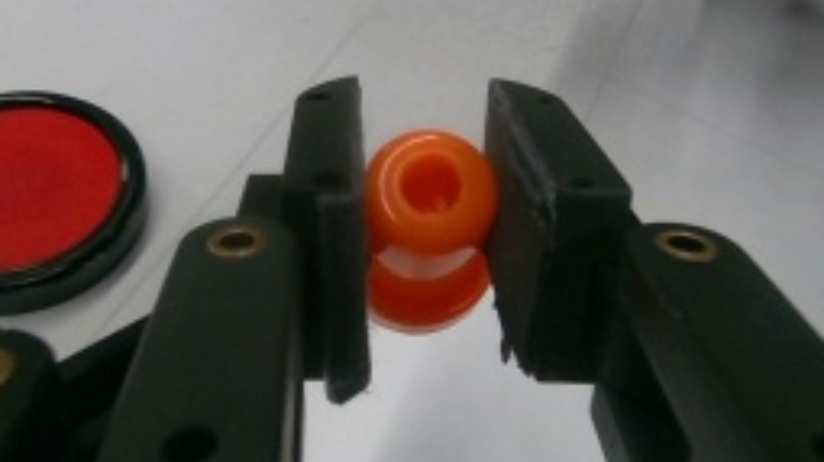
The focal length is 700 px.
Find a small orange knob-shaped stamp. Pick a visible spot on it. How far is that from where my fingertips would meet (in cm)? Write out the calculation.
Where the fingertips would meet: at (405, 176), depth ≈ 10.8 cm
Small orange knob-shaped stamp: at (428, 176), depth ≈ 10.1 cm
Forward = object depth − fingertip depth = 10.1 − 10.8 = -0.7 cm
Right of the fingertips ≈ 0.3 cm
Down from the fingertips ≈ 0.0 cm
Distance = √(forward² + right² + down²) = √((-0.7)² + 0.3² + 0.0²) = 0.8 cm
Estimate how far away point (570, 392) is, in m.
0.192
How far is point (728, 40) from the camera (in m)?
0.296
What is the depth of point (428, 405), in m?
0.184
